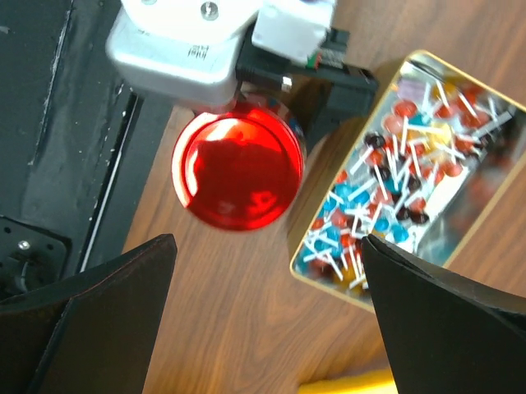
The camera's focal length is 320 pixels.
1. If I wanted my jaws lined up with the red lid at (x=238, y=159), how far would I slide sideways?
left: 1.3cm
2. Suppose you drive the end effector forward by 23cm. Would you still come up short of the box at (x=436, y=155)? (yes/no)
no
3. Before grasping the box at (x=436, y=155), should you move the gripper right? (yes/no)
yes
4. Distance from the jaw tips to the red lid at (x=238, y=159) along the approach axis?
2.9cm
